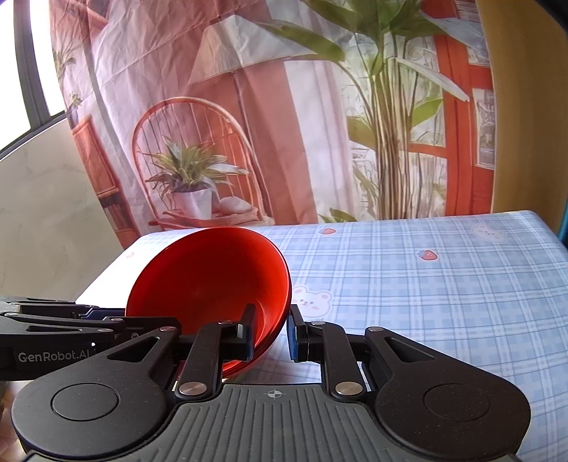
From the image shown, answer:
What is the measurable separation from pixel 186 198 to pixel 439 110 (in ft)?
2.188

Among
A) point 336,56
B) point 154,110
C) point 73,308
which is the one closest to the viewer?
point 73,308

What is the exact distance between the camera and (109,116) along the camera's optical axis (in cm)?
65.1

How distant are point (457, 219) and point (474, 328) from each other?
0.865 feet

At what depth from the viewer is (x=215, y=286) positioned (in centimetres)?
20.3

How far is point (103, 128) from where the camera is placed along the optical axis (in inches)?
27.13

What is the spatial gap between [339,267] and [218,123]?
422 mm

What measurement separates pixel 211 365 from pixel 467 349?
28.0cm

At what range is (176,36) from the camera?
440 millimetres

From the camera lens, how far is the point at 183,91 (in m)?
0.529

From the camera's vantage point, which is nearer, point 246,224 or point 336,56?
point 336,56

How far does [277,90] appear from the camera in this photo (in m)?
0.467

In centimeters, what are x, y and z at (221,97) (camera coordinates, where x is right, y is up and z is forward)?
(-11.0, 33.3, 51.3)

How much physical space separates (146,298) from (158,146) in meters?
0.618

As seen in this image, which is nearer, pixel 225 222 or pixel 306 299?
pixel 306 299

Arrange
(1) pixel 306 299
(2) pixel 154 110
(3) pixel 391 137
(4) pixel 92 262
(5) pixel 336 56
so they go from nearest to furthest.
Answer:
(1) pixel 306 299 → (5) pixel 336 56 → (3) pixel 391 137 → (2) pixel 154 110 → (4) pixel 92 262

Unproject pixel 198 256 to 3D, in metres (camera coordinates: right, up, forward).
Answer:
(-0.056, -0.006, 0.202)

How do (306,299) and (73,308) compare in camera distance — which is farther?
(306,299)

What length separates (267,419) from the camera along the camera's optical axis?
0.047 meters

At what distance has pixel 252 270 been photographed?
19.4cm

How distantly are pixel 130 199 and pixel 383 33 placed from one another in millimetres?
898

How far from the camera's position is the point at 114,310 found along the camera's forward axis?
163mm

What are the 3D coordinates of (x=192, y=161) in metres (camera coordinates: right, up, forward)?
(-0.205, 0.227, 0.644)
